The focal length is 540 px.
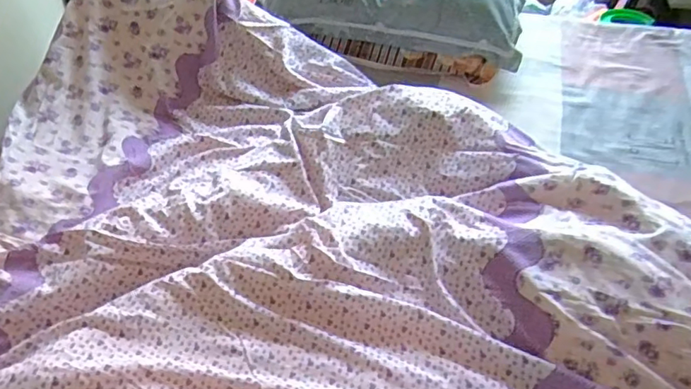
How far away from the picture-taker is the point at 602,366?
870 mm

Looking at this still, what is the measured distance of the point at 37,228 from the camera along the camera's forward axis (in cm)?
99.8

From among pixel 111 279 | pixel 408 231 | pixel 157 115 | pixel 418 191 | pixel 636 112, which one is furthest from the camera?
pixel 636 112

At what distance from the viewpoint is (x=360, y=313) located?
3.042 ft

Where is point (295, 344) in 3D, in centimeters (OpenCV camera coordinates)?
(-8.5, 24.9, 88.8)

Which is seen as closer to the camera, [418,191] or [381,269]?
[381,269]

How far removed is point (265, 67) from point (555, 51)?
79.1 centimetres

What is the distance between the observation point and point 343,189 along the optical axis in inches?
43.43

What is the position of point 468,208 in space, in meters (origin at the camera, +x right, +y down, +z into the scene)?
(0.231, 0.026, 1.046)

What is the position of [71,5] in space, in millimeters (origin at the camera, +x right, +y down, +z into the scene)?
(-644, -445, 1207)

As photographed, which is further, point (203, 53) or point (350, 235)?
point (203, 53)

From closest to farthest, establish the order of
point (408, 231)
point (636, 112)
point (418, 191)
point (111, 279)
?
point (111, 279) < point (408, 231) < point (418, 191) < point (636, 112)

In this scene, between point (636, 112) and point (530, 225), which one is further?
point (636, 112)

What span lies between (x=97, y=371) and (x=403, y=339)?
499 millimetres

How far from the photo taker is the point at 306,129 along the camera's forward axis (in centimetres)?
112.0

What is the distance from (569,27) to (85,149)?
131.7cm

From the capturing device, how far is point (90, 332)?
847 mm

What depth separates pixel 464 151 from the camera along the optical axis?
1.134m

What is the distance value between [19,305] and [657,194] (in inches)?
49.43

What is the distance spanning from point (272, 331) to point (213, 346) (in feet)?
0.333

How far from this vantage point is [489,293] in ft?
3.096

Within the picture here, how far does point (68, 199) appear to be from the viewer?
105.0 centimetres

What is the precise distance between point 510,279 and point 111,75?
0.982 metres
